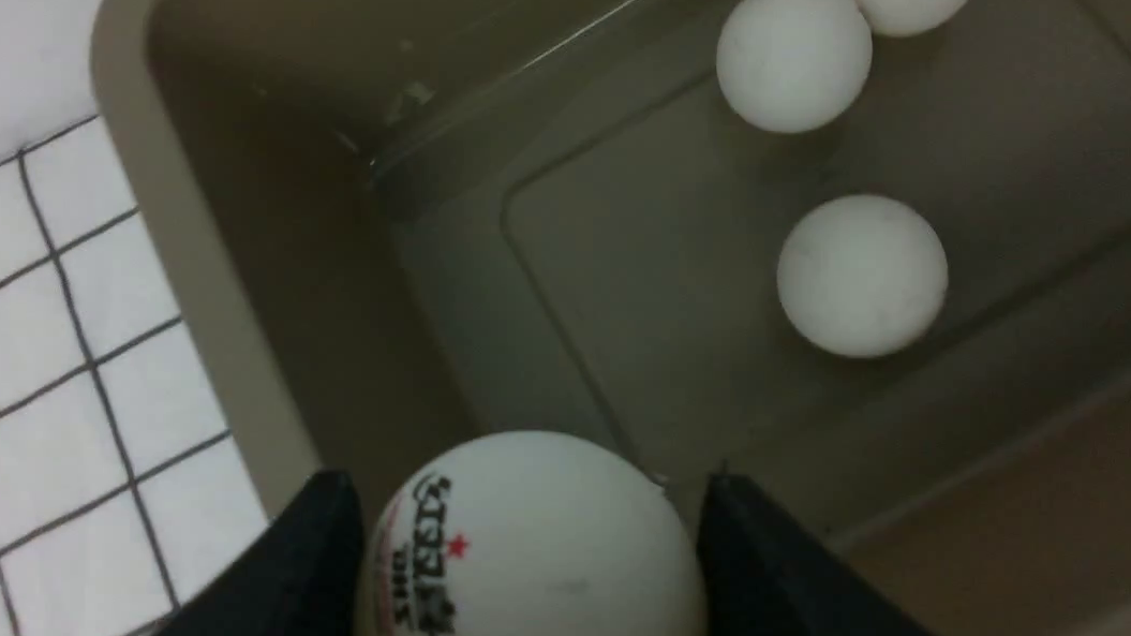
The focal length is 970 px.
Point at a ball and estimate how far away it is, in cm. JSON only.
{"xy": [533, 576], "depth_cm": 9.0}
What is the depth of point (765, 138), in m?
0.283
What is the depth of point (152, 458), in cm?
29.6
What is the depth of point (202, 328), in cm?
19.6
